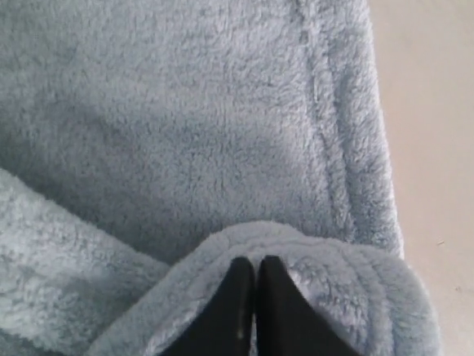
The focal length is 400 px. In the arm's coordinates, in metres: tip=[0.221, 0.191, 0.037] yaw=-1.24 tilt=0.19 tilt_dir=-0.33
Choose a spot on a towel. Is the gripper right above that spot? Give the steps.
Towel: at (167, 126)
Where the gripper would land: (245, 239)
Offset right in the picture ≈ -0.029 m
Offset up in the picture ≈ 0.044 m
Picture right, in the arm's axes = (cos(yaw), sin(yaw)) = (cos(-1.24), sin(-1.24)) = (0.325, -0.946)
Picture up, in the arm's axes = (-sin(yaw), cos(yaw)) = (0.946, 0.325)
Move = offset right × picture right + offset up × picture up = -0.029 × (0.325, -0.946) + 0.044 × (0.946, 0.325) = (0.032, 0.042) m
Target = tip + move = (0.221, 0.191) + (0.032, 0.042) = (0.253, 0.233) m
Length of the move = √(0.032² + 0.042²) = 0.053 m
Lined up (within 0.02 m)? 0.053 ≥ 0.02, so no
